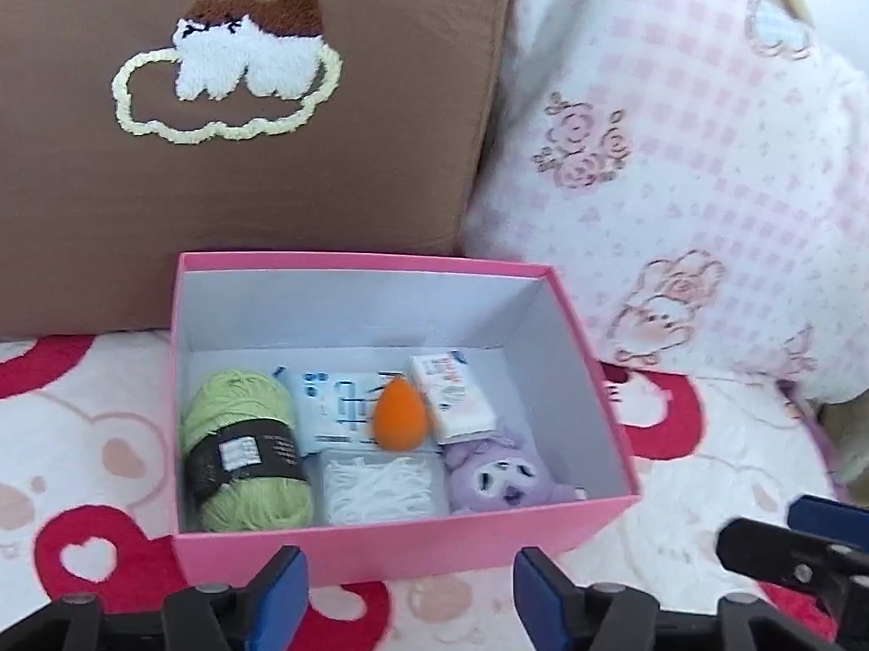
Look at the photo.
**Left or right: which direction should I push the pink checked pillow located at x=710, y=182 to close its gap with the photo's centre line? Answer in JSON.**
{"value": "left"}

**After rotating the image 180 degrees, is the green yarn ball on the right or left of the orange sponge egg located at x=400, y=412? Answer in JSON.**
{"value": "right"}

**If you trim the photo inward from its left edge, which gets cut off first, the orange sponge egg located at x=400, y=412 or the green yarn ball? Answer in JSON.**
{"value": "the green yarn ball"}

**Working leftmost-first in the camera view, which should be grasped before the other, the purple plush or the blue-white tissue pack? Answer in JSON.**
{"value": "the blue-white tissue pack"}

